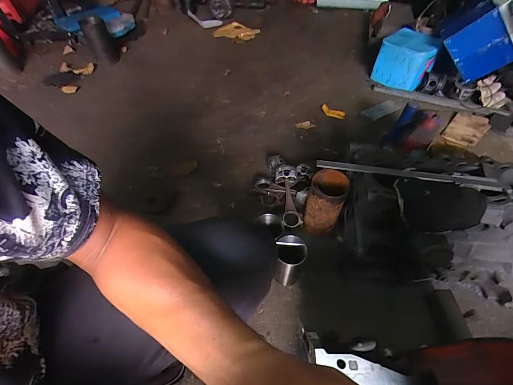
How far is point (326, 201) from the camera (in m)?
0.708
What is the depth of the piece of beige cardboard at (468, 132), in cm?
108.4
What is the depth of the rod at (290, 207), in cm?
85.2
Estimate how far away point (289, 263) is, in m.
0.624
